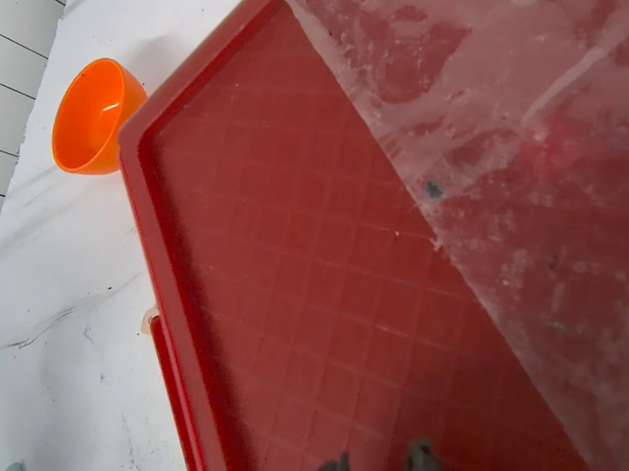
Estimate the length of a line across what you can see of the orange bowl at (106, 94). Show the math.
Real span ≈ 11.4 cm
Opposite edges: (74, 173), (118, 63)
Span in pixels = √((118 − 74)² + (173 − 63)²) = 118 px
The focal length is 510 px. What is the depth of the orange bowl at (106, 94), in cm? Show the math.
Distance from the camera = focal length × real span ÷ span in pixels = 510 × 11.4 ÷ 118 = 49.3 cm
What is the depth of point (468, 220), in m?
0.11
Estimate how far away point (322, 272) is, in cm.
12.6
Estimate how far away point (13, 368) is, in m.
0.53
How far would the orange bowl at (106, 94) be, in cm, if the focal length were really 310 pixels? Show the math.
Distance from the camera = focal length × real span ÷ span in pixels = 310 × 11.4 ÷ 118 = 29.9 cm
